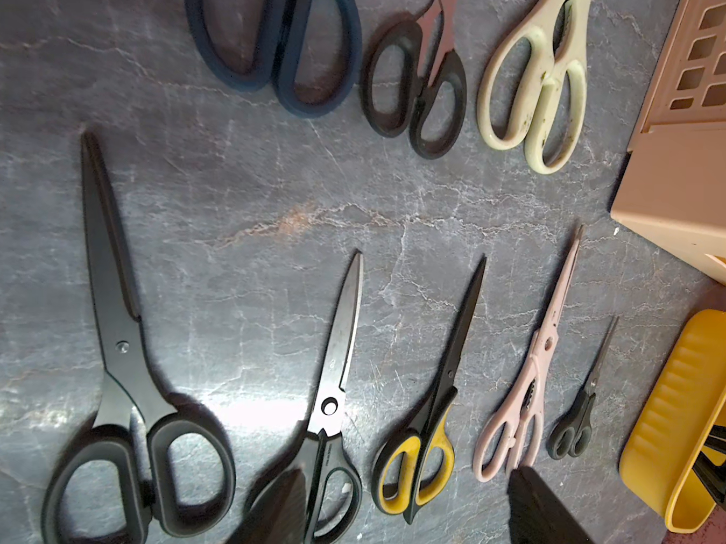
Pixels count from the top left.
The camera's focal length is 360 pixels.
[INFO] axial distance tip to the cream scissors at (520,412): 0.162 m.
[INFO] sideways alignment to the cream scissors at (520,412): 0.095 m right.
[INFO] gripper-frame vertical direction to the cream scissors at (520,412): Down.
